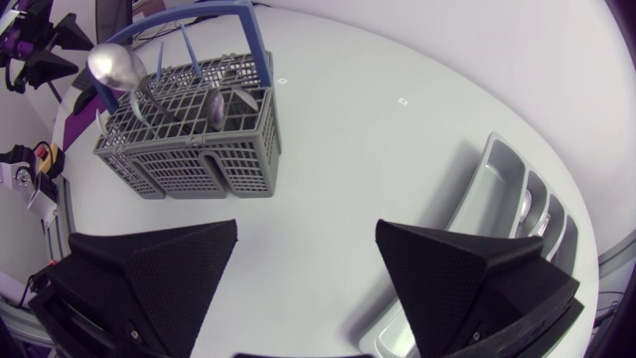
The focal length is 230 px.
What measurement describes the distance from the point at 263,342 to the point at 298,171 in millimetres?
216

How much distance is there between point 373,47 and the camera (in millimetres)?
513

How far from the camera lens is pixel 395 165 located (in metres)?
0.305

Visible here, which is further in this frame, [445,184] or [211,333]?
[445,184]

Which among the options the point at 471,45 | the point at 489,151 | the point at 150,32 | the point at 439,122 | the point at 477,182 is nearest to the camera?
the point at 477,182

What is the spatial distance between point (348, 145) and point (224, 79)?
193 mm

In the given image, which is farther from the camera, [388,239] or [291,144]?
[291,144]

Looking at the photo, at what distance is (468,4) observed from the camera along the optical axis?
1.078 feet

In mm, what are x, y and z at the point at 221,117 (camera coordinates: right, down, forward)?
(-81, -46, 194)

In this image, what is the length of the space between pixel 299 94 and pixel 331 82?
7.3 cm

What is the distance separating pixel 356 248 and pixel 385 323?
0.096m

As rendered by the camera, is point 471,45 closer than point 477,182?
No

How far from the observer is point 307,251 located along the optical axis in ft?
0.788

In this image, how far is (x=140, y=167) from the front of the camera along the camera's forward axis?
0.215 meters

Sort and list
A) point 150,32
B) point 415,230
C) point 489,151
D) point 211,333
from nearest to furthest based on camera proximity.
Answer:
point 415,230 < point 211,333 < point 489,151 < point 150,32

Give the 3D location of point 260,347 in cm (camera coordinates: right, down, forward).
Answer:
(-5.0, 18.7, 17.6)

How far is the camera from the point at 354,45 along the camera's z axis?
0.514 metres

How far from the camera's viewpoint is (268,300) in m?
0.208

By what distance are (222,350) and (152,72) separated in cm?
66.9

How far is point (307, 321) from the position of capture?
0.195 m

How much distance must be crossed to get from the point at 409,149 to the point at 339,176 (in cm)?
12.4

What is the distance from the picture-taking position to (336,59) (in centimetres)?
46.9

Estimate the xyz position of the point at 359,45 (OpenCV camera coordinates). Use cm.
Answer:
(13.0, -31.7, 51.6)
